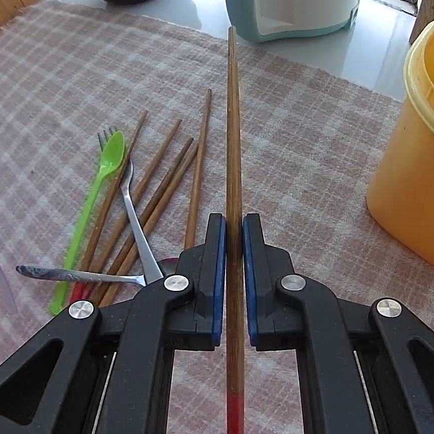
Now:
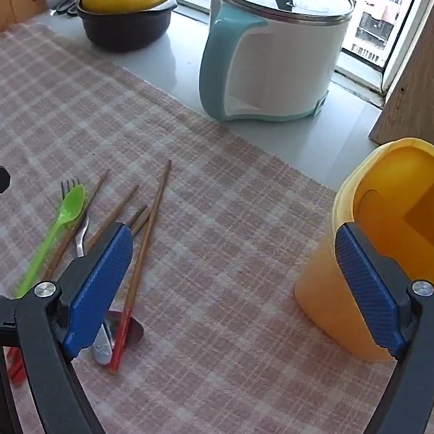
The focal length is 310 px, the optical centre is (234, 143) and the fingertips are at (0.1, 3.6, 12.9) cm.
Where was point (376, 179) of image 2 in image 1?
out of view
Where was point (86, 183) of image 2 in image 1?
[125, 130]
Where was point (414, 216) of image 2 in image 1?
out of view
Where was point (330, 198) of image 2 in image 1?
[384, 102]
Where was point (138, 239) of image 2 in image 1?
[189, 175]
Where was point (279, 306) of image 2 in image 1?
[353, 223]
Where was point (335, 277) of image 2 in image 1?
[422, 158]
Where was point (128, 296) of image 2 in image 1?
[187, 238]
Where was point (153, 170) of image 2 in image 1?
[194, 102]
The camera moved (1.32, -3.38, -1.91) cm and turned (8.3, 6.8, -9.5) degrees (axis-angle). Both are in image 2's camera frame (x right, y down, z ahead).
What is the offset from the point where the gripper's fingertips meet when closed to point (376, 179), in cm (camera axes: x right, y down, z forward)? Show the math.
Match in image 1: out of view, so can't triangulate
Depth ≈ 20.6 cm
Right of the camera ≈ 10.2 cm
Down from the camera ≈ 2.6 cm
Offset = (right, down, depth) - fingertips = (10.2, 2.6, 20.6) - (0.1, 3.6, 12.9) = (10.1, -1.0, 7.7) cm
Between the fingers? no
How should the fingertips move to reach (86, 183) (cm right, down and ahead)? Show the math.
Match in image 1: (125, 130)
Lens distortion: too large to triangulate
Depth ≈ 29.4 cm
Right of the camera ≈ -15.4 cm
Down from the camera ≈ 4.2 cm
Offset = (right, down, depth) - fingertips = (-15.4, 4.2, 29.4) - (0.1, 3.6, 12.9) = (-15.5, 0.6, 16.5) cm
Between the fingers? no
